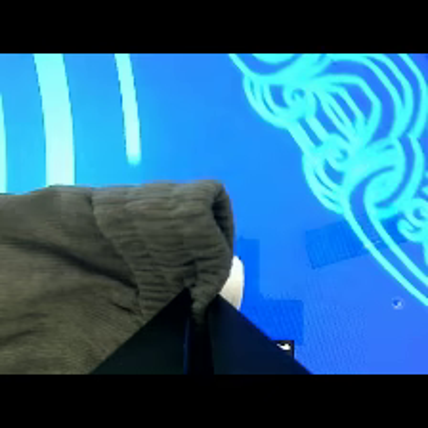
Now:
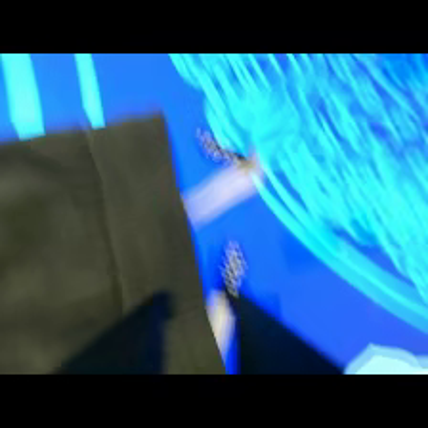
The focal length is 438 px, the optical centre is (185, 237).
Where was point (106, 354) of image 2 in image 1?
on the gripper
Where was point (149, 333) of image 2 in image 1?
on the gripper
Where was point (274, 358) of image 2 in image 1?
on the gripper
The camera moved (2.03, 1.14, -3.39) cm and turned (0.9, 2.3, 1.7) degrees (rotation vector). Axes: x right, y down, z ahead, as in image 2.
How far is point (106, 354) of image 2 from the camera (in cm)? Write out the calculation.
Match in image 1: it moves with the camera, so can't triangulate
Depth by eye ≈ 12.8 cm
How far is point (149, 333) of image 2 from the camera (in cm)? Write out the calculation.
Match in image 1: it moves with the camera, so can't triangulate
Depth by eye ≈ 14.4 cm
